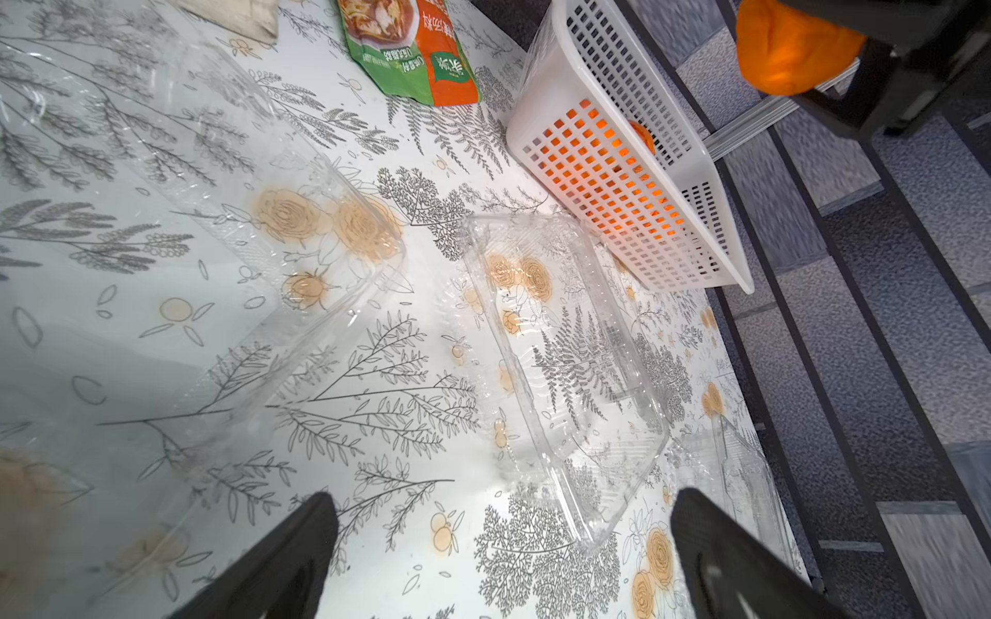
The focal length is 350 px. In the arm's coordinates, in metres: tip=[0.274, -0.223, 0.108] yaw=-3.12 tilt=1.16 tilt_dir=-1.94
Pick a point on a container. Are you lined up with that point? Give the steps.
Container: at (579, 458)
Going straight down, the gripper lands at: (363, 514)
Gap right in the image ≈ 0.159 m
Gap up in the image ≈ 0.039 m
Image right, in the arm's axes = (cos(yaw), sin(yaw)) = (cos(-3.12), sin(-3.12)) = (-1.000, -0.022)
Image up, in the arm's axes = (-sin(yaw), cos(yaw)) = (0.022, -1.000)
Move = gap right · image right + gap up · image up = 0.159 · (-1.000, -0.022) + 0.039 · (0.022, -1.000) = (-0.158, -0.042) m
New position = tip + move = (0.274, -0.223) + (-0.158, -0.042) = (0.116, -0.265) m
Length of the move = √((-0.158)² + (-0.042)²) = 0.163 m
Lined up (within 0.02 m)? 0.163 ≥ 0.02, so no
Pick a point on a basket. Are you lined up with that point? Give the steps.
Basket: at (652, 202)
Going straight down, the gripper lands at: (363, 514)
Gap right in the image ≈ 0.190 m
Gap up in the image ≈ 0.243 m
Image right, in the arm's axes = (cos(yaw), sin(yaw)) = (cos(-3.12), sin(-3.12)) = (-1.000, -0.022)
Image up, in the arm's axes = (-sin(yaw), cos(yaw)) = (0.022, -1.000)
Move = gap right · image right + gap up · image up = 0.190 · (-1.000, -0.022) + 0.243 · (0.022, -1.000) = (-0.185, -0.247) m
New position = tip + move = (0.274, -0.223) + (-0.185, -0.247) = (0.089, -0.470) m
Length of the move = √((-0.185)² + (-0.247)²) = 0.309 m
Lined up (within 0.02 m)? 0.309 ≥ 0.02, so no
